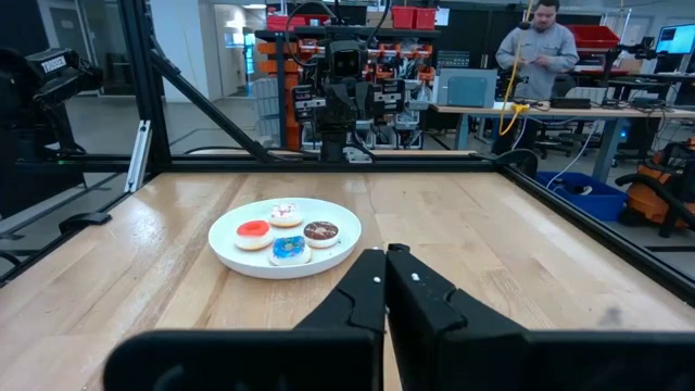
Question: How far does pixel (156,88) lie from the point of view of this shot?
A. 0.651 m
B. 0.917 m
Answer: A

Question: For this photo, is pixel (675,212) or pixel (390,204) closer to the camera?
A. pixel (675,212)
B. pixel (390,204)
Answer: B

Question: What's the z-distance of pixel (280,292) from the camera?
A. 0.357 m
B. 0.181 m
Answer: A

